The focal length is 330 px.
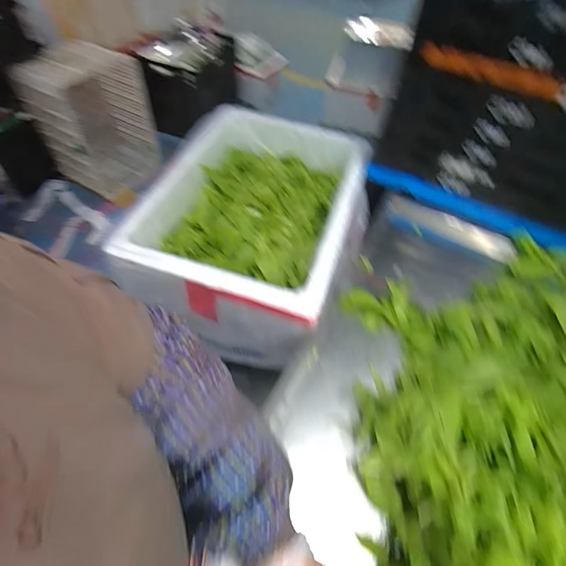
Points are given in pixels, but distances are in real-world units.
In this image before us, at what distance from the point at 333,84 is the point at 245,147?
1.395 meters

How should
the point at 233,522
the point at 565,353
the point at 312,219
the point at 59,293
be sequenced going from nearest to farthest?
the point at 59,293, the point at 233,522, the point at 565,353, the point at 312,219

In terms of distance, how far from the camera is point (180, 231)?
745 mm

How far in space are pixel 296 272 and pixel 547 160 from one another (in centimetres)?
47.3

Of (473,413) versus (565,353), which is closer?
(473,413)

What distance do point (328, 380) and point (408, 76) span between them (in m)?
0.565

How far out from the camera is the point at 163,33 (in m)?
2.031

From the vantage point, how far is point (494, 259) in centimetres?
69.3

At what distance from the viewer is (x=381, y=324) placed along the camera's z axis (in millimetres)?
572

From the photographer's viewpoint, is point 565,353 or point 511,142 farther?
point 511,142

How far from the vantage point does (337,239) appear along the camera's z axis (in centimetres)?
61.1

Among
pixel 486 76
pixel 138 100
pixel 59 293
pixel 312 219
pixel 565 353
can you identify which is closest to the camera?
pixel 59 293

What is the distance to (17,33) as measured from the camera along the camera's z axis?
1422 millimetres

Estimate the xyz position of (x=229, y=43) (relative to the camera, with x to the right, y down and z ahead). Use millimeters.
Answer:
(-339, -1531, 2131)

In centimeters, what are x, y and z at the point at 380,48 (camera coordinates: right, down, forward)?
(53.5, -129.2, 183.3)

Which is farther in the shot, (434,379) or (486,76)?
(486,76)

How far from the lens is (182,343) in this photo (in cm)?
33.6

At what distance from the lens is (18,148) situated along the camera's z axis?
1.729m

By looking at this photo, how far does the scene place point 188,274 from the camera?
0.560 metres

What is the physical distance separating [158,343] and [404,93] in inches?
25.06

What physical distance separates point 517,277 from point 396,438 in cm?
45.9

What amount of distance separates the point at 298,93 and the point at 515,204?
1.729 m

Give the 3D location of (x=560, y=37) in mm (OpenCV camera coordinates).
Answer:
(385, -341, 462)
